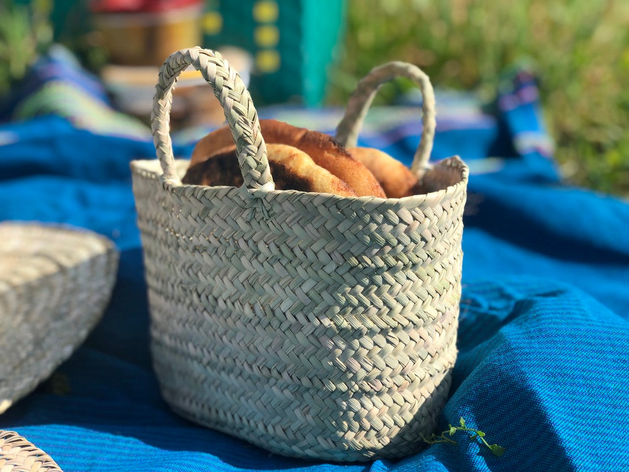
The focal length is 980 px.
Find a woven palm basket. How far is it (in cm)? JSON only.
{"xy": [298, 290], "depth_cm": 70.8}
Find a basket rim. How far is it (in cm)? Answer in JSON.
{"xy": [276, 193], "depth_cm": 69.3}
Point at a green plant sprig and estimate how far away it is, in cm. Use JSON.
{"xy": [472, 437], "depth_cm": 71.6}
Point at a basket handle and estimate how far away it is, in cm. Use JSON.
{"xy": [230, 106], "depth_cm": 68.4}
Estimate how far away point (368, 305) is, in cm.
70.5
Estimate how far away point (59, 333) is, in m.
0.850
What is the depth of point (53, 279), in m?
0.909
